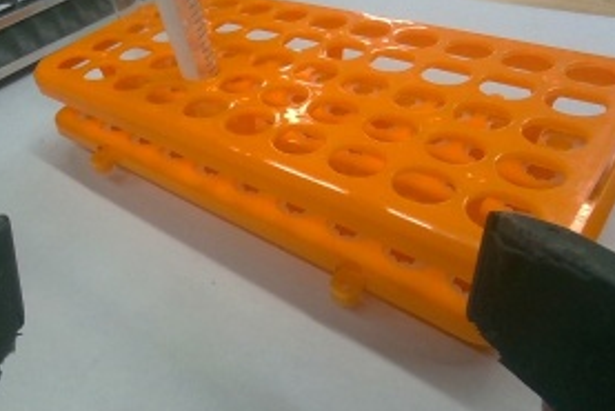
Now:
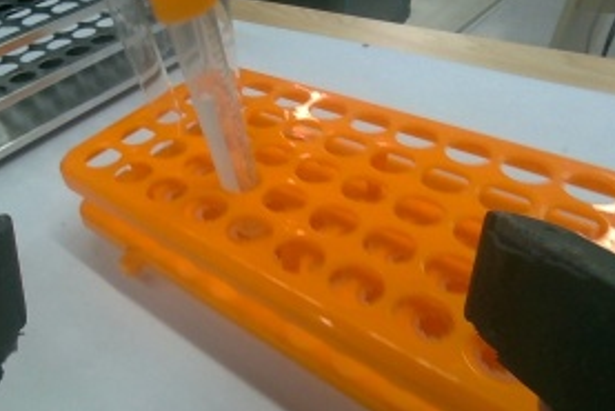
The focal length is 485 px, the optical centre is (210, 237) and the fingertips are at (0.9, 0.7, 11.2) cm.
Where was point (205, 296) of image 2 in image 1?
[169, 183]
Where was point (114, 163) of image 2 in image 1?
[84, 66]
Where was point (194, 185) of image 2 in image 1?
[159, 78]
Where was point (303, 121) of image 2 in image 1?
[264, 25]
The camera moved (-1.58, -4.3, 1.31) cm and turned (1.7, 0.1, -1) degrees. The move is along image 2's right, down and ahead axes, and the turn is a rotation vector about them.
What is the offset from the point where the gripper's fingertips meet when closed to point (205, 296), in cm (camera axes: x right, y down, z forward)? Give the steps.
Same point in image 1: (169, 183)
Lens distortion: small
With the camera's turn undone = (169, 183) rotated by (-1.7, -0.1, 1) degrees = (169, 197)
Shift in y = 197 - 296 = -99 px
Pixels from centre = 197 - 237 = -40 px
Depth = (focal length * move down - pixels from centre * move ahead) / shift = (485 * (-4.3) - (-40) * 1.31) / (-99) = (-2085.5 - (-52.4)) / (-99) = -2033.1 / (-99) = 20.5 cm
Right of the camera = (x - centre x) * depth / focal length = (205 - 210) * 20.5 / 485 = -0.2 cm
Down from the camera = (y - centre y) * depth / focal length = (296 - 237) * 20.5 / 485 = 2.5 cm
From the fingertips = (right, down, depth) - fingertips = (-0.2, 2.5, 20.5) - (0.9, 0.7, 11.2) = (-1.1, 1.8, 9.3) cm
Between the fingers? no
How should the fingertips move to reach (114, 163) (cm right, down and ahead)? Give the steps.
Same point in image 1: (84, 66)
Lens distortion: small
With the camera's turn undone = (84, 66) rotated by (-1.7, -0.1, 1) degrees = (87, 80)
Shift in y = 80 - 163 = -83 px
Pixels from centre = 80 - 237 = -157 px
Depth = (focal length * move down - pixels from centre * move ahead) / shift = (485 * (-4.3) - (-157) * 1.31) / (-83) = (-2085.5 - (-205.67)) / (-83) = -1879.83 / (-83) = 22.6 cm
Right of the camera = (x - centre x) * depth / focal length = (114 - 210) * 22.6 / 485 = -4.5 cm
Down from the camera = (y - centre y) * depth / focal length = (163 - 237) * 22.6 / 485 = -3.4 cm
From the fingertips = (right, down, depth) - fingertips = (-4.5, -3.4, 22.6) - (0.9, 0.7, 11.2) = (-5.4, -4.1, 11.4) cm
Between the fingers? no
